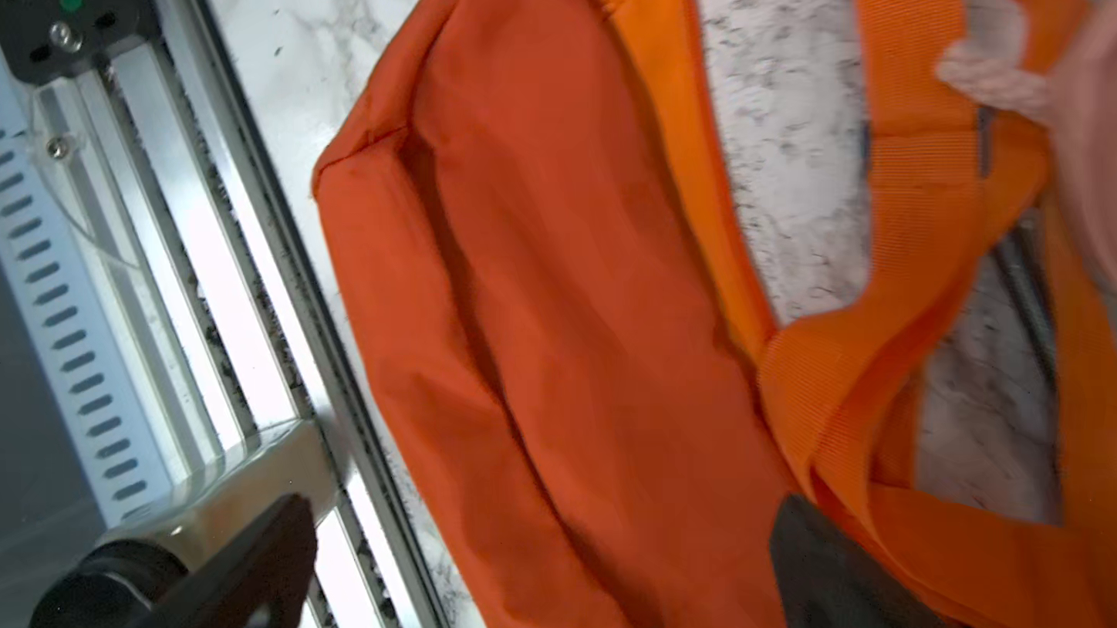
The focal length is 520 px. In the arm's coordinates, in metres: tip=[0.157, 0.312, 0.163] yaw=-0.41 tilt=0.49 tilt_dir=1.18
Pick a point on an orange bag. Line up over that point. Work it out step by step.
Orange bag: pixel (566, 335)
Spot straight below the gripper: (553, 376)
Error right in the picture: about 0.005 m
Error up in the picture: about 0.015 m
Picture right, in the arm's axes = (cos(yaw), sin(yaw)) = (cos(-0.41), sin(-0.41)) = (0.917, -0.399)
Picture up, in the arm's axes = (-sin(yaw), cos(yaw)) = (0.399, 0.917)
Move = error right * picture right + error up * picture up = 0.005 * (0.917, -0.399) + 0.015 * (0.399, 0.917) = (0.011, 0.012) m
Goal = tip + move = (0.157, 0.312) + (0.011, 0.012) = (0.168, 0.324) m
Length of the move = sqrt(0.011^2 + 0.012^2) = 0.016 m
Lined up before the move (within 0.02 m)? 0.016 < 0.02, so yes
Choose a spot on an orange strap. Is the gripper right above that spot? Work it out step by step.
Orange strap: pixel (1054, 589)
Spot straight below the gripper: (553, 376)
Error right in the picture: about 0.199 m
Error up in the picture: about -0.074 m
Picture right, in the arm's axes = (cos(yaw), sin(yaw)) = (cos(-0.41), sin(-0.41)) = (0.917, -0.399)
Picture up, in the arm's axes = (-sin(yaw), cos(yaw)) = (0.399, 0.917)
Move = error right * picture right + error up * picture up = 0.199 * (0.917, -0.399) + (-0.074) * (0.399, 0.917) = (0.153, -0.147) m
Goal = tip + move = (0.157, 0.312) + (0.153, -0.147) = (0.310, 0.165) m
Length of the move = sqrt(0.153^2 + (-0.147)^2) = 0.212 m
Lined up (within 0.02 m)? 0.212 >= 0.02, so no
